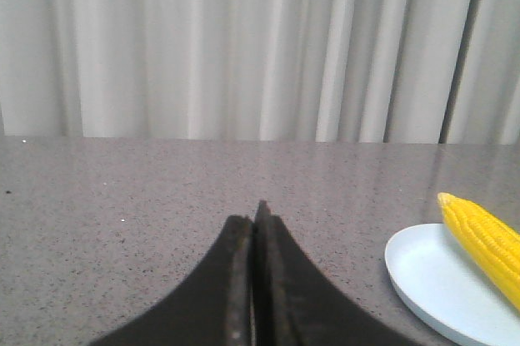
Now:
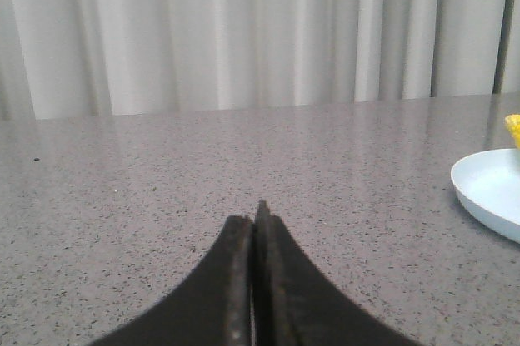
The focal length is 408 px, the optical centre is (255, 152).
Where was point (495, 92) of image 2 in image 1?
[441, 143]
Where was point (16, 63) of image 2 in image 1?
out of view
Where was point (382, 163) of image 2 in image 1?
[330, 223]
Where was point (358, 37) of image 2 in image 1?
[323, 84]
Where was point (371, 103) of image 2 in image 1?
[330, 144]
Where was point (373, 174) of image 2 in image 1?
[321, 236]
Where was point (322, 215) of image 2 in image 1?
hidden
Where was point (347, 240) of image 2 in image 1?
hidden
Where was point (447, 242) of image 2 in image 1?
hidden
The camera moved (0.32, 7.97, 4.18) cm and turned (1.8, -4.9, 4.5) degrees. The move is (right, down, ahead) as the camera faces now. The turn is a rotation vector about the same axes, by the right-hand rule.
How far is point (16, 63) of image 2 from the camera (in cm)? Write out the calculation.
Same point in image 1: out of view, so can't triangulate
Estimated depth ≈ 66.6 cm
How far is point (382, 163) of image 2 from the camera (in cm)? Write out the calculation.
Same point in image 1: (330, 223)
Lens distortion: small
With the camera's turn undone = (330, 223) rotated by (-1.8, 4.9, -4.5) degrees = (373, 230)
Parallax in y = 230 - 163 = 67 px
Pixels from centre = 230 - 152 = 78 px
Depth = (focal length · move down - pixels from centre · move ahead) / parallax = (408 · 7.97 - 78 · 4.18) / 67 = (3251.76 - 326.04) / 67 = 2925.72 / 67 = 43.7 cm
